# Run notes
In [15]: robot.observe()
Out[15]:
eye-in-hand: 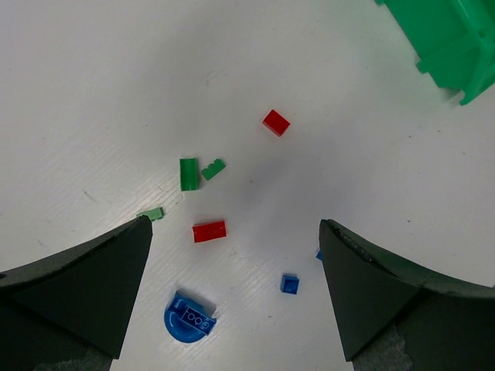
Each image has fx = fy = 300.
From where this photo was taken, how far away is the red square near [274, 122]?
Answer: 30.7cm
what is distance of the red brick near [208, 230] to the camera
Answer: 29.8cm
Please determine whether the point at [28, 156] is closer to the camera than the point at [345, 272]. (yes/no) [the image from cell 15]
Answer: No
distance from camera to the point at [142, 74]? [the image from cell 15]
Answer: 30.1cm
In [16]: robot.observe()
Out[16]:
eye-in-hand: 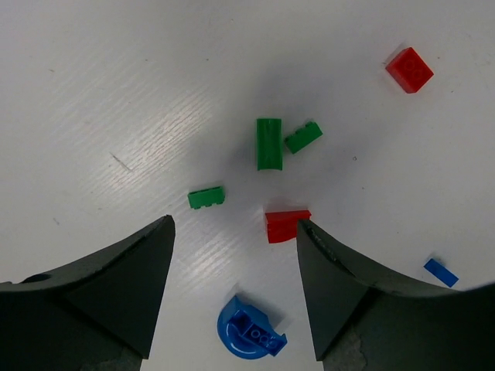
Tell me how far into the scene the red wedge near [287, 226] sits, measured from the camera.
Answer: 20.8cm
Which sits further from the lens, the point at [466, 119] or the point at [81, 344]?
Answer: The point at [466, 119]
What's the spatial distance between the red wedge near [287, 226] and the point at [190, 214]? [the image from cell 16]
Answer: 6.9cm
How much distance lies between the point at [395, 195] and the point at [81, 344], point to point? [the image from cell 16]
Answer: 21.2cm
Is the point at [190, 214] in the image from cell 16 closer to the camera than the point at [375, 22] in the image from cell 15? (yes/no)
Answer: Yes
